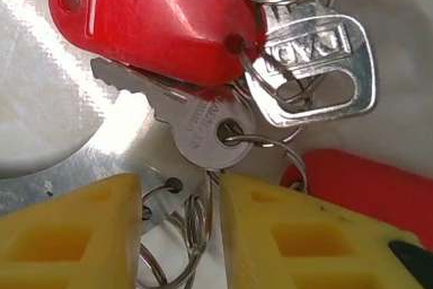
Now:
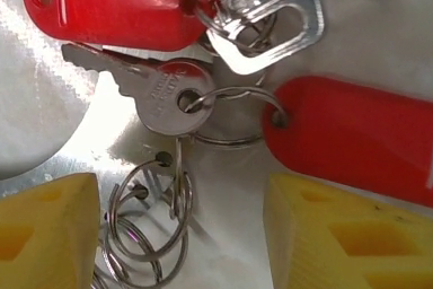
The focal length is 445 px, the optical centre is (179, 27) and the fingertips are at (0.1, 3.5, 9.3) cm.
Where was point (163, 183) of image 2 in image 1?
[169, 207]
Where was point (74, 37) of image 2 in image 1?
[100, 51]
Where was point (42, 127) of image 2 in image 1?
[50, 130]
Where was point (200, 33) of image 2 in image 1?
[239, 74]
